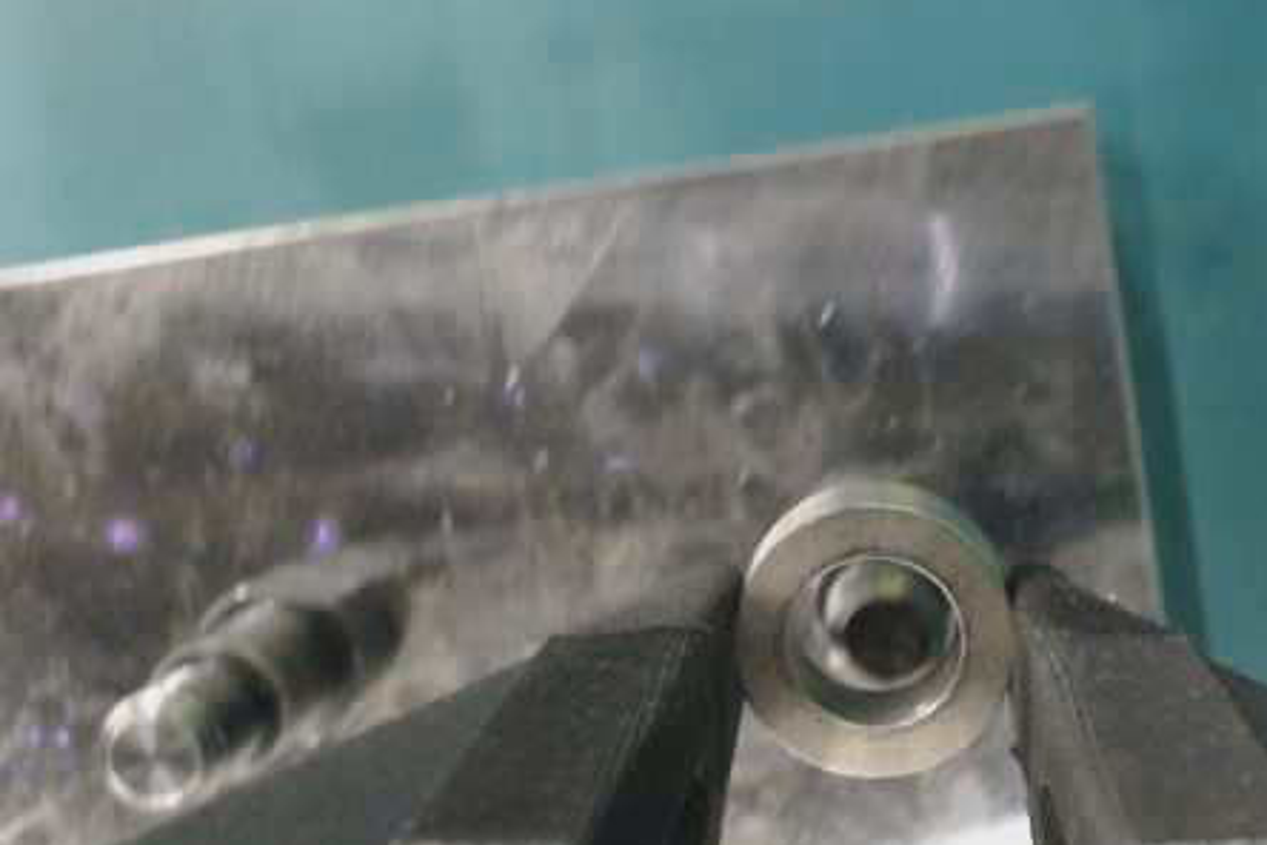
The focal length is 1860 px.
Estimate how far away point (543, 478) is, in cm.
22.8
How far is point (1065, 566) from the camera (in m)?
0.232
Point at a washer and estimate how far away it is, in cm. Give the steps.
Pixel: (860, 726)
Edge pixels: (877, 478), (877, 777)
Apparent size = 777 - 478 = 299 px
Real size ≈ 2.7 cm
Distance = focal length × real size / apparent size = 1860 × 2.7 / 299 = 16.8 cm
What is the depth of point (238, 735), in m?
0.182
